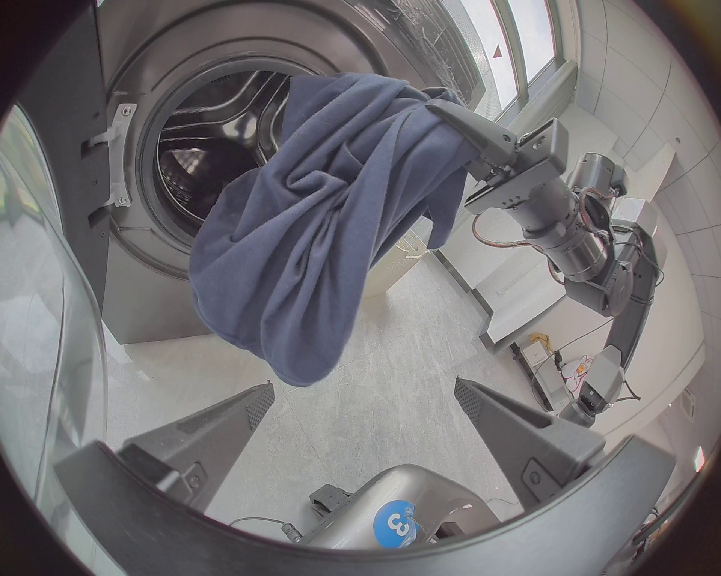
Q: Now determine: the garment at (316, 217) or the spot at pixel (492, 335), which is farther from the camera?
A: My answer is the spot at pixel (492, 335).
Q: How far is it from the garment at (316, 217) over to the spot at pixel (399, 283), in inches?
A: Roughly 49.2 in.
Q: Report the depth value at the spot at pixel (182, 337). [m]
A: It's roughly 0.392 m from the lens.
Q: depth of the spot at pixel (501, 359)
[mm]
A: Estimated at 1657 mm.
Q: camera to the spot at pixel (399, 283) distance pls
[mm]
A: Around 1333 mm.
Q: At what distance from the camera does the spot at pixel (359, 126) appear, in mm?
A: It's roughly 108 mm from the lens.
